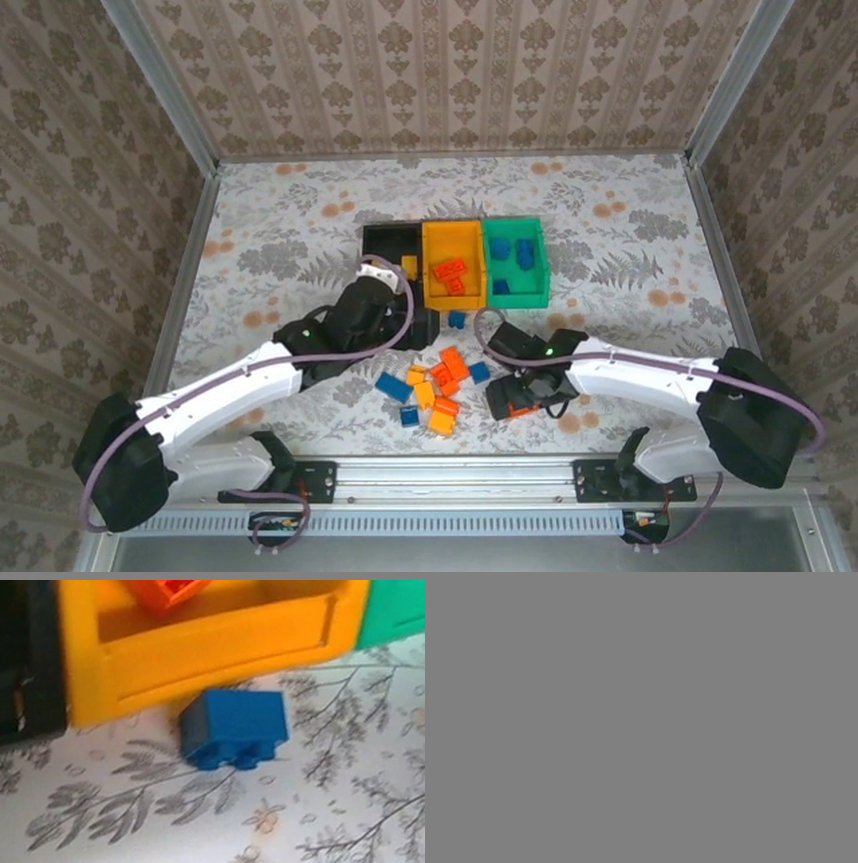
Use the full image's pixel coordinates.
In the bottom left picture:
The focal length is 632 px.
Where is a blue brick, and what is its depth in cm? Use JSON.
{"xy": [231, 728], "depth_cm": 22.5}
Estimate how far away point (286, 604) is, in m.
0.23
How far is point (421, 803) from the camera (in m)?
0.28
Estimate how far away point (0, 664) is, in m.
0.23
